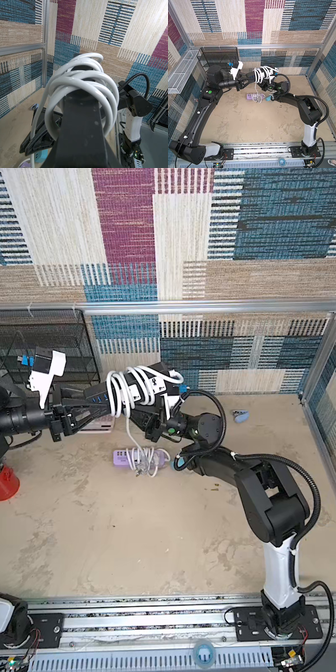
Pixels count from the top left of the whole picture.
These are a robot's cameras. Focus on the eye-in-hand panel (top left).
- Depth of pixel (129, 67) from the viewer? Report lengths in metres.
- 0.679 m
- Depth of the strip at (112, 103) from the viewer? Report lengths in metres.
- 0.098 m
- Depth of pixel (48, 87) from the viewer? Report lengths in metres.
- 0.113 m
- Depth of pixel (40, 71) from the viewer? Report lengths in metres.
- 0.825 m
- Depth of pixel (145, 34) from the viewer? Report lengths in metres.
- 0.579 m
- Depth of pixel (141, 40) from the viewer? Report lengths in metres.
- 0.595 m
